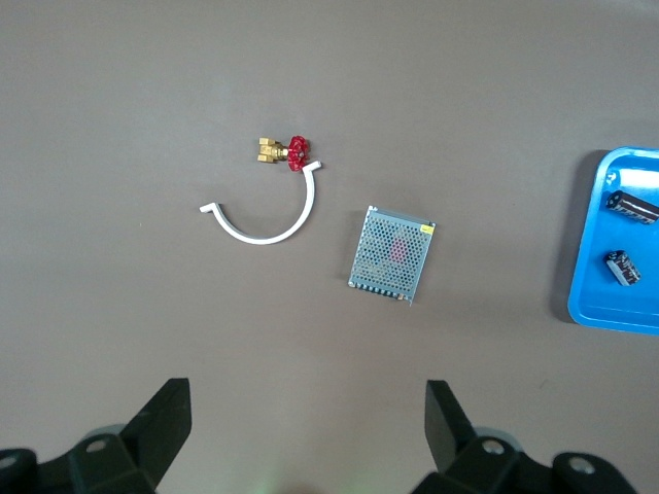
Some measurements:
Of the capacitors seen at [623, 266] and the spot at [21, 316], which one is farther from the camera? The farther one is the spot at [21, 316].
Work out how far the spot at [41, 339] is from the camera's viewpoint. 69.5 cm from the camera.
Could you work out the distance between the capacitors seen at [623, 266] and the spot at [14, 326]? Straight line: 99.4 cm.
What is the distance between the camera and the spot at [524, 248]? It's roughly 60.9 cm from the lens.
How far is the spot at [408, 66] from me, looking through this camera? The spot at [408, 66] sits about 58.1 cm away.
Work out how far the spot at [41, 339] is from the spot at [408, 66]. ~76.2 cm
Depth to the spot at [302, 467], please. Approximately 69.7 cm.
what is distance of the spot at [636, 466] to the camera The depth is 65.0 cm.
